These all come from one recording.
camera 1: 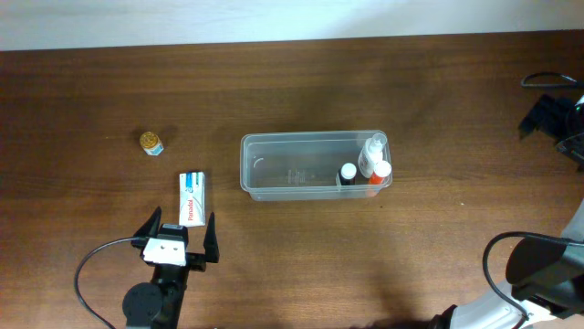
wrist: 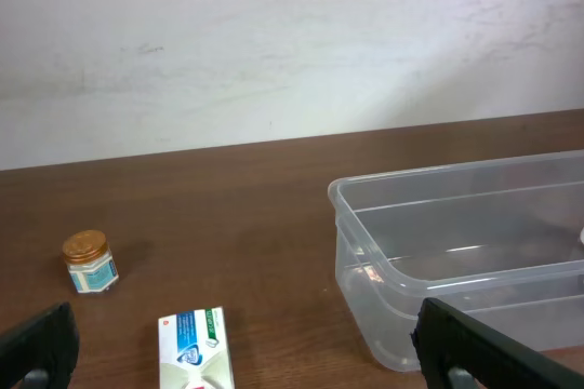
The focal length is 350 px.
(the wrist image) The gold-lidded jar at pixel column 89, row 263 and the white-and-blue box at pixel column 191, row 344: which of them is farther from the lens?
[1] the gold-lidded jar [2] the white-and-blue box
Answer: 1
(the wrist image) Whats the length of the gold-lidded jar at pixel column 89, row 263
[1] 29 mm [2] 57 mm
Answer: 2
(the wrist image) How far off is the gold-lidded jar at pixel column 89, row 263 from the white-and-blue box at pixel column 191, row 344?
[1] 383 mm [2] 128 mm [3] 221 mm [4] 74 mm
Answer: 2
